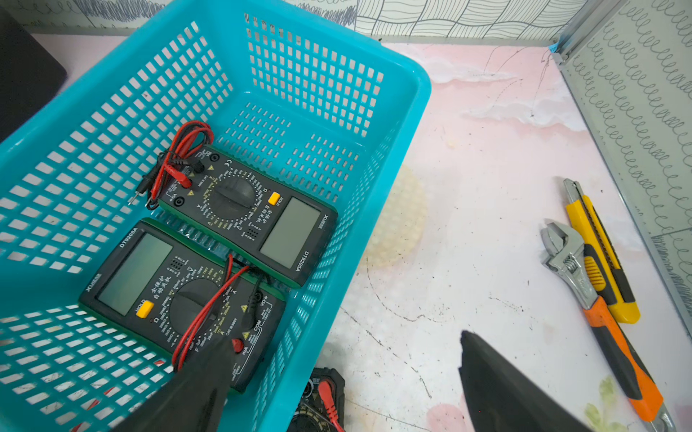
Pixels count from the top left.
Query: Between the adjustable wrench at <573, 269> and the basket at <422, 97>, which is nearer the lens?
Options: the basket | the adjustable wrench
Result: the basket
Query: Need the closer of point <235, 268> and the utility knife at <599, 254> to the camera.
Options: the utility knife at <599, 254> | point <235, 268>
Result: point <235, 268>
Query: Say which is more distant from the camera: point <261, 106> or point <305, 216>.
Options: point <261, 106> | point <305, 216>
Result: point <261, 106>
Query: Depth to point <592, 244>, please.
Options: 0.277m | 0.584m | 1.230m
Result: 0.277m
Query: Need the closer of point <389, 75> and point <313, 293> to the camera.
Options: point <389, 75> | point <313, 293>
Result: point <313, 293>
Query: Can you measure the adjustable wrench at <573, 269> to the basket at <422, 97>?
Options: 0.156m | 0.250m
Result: 0.250m
